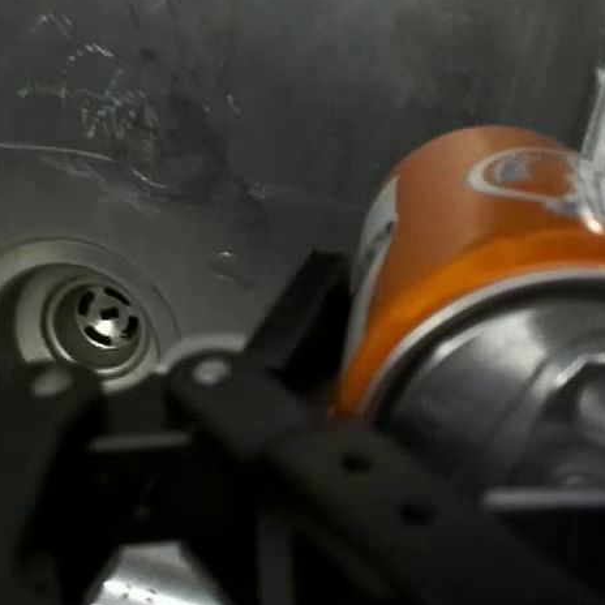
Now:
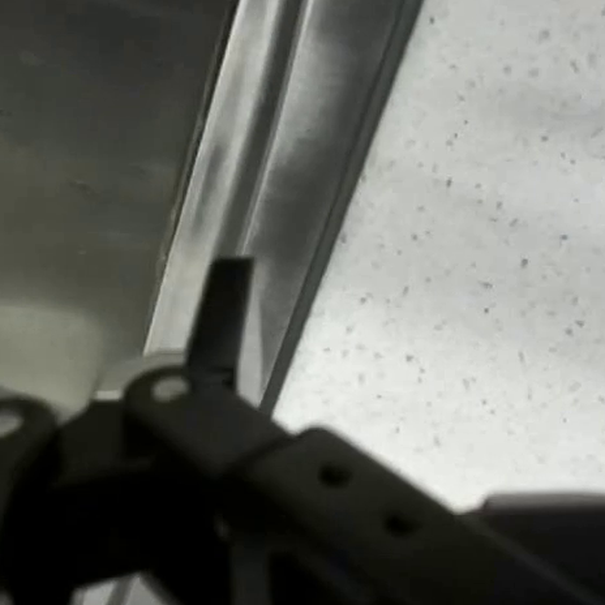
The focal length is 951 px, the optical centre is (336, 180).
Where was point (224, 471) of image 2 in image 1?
on the gripper
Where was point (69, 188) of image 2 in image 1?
hidden
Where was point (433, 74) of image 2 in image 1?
out of view
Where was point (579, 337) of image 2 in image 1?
out of view
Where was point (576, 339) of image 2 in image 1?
out of view
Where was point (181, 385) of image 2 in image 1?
on the gripper
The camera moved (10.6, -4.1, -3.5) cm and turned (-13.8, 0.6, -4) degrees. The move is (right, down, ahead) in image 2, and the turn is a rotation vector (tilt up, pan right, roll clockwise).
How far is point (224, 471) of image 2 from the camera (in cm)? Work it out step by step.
Match in image 1: it moves with the camera, so can't triangulate
Depth ~ 9.7 cm
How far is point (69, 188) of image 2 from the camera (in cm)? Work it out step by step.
Match in image 1: hidden, so can't triangulate
Depth ~ 46.8 cm
